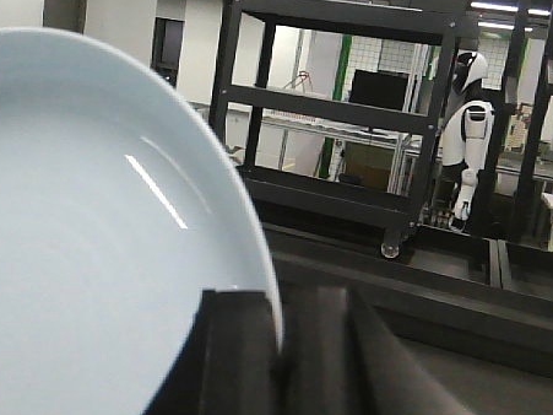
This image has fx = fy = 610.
Operator: I'd like the distance from the camera to point column 17, row 387. Tell me briefly.
Robot: It's about 16.8 centimeters away.
Operator: which one is more distant point column 263, row 327 or point column 327, row 215
Tell me briefly.
Robot: Point column 327, row 215 is the more distant one.
Operator: Tell me which of point column 173, row 317 and point column 199, row 334 is more distant from the lens. Tell me briefly.
Robot: Point column 173, row 317 is further.
Operator: Depth estimate for point column 343, row 386, please. Tell me briefly.
Robot: Maybe 9.1 centimeters.
Operator: At what distance from the camera does point column 119, row 133 appear? Tell me briefly.
Robot: It's 17.4 centimeters away.
Operator: Taking depth into account, what's the distance between point column 173, row 317 and point column 327, row 215? Tell me briefly.
Robot: Straight line: 166.9 centimeters.
Operator: What's the length of the vector from point column 199, row 334 to point column 263, row 327? Tell me briefly.
Robot: They're about 1.0 centimeters apart.
